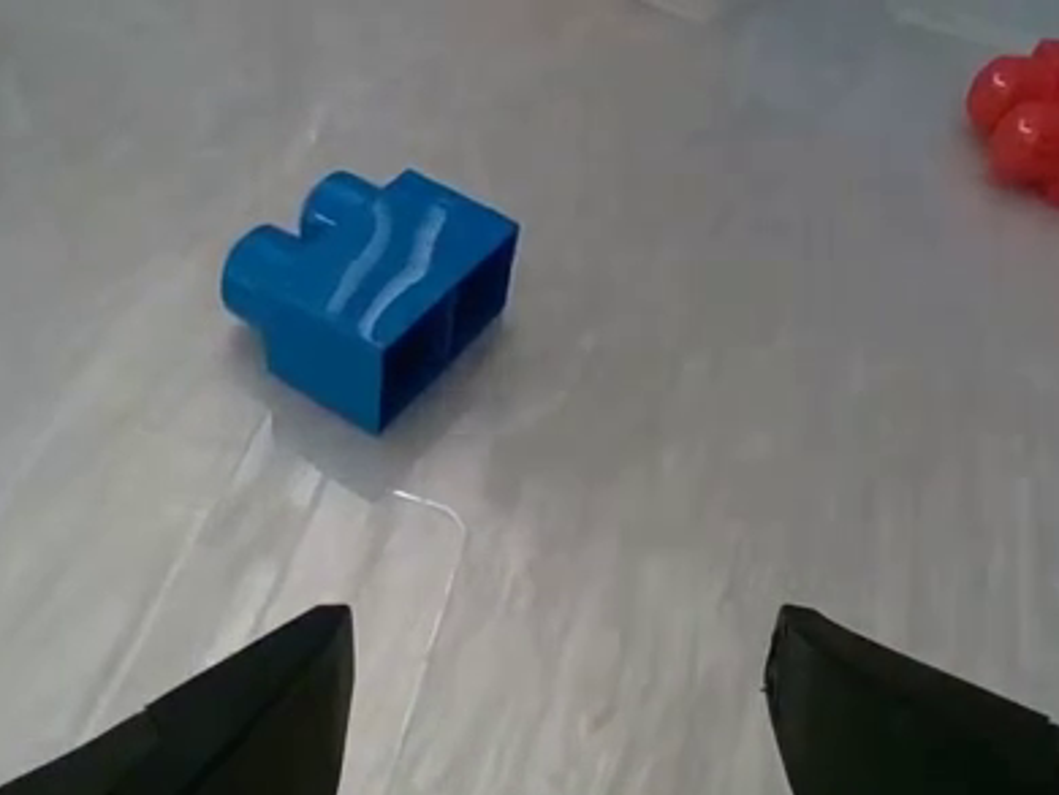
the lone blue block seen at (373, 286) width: 6.8cm
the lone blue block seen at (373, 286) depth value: 21.3cm
